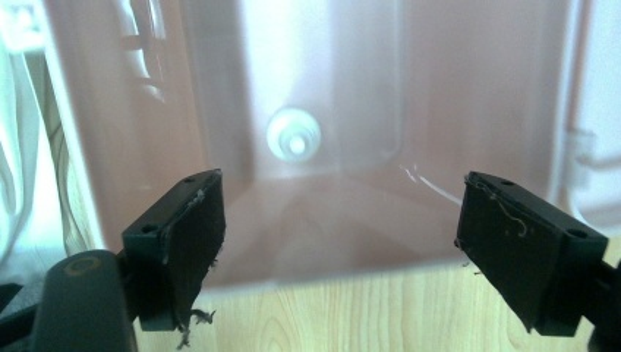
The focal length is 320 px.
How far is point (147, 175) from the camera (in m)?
0.223
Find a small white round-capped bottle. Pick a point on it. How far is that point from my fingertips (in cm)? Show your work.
Where the fingertips would meet: pixel (335, 194), depth ≈ 11.2 cm
Small white round-capped bottle: pixel (293, 135), depth ≈ 22.5 cm
Forward = object depth - fingertip depth = 22.5 - 11.2 = 11.3 cm
Right of the fingertips ≈ -2.0 cm
Down from the fingertips ≈ -3.5 cm
Total distance = sqrt(forward^2 + right^2 + down^2) = sqrt(11.3^2 + (-2.0)^2 + (-3.5)^2) = 12.0 cm
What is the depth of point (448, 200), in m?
0.253
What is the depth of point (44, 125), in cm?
22.9
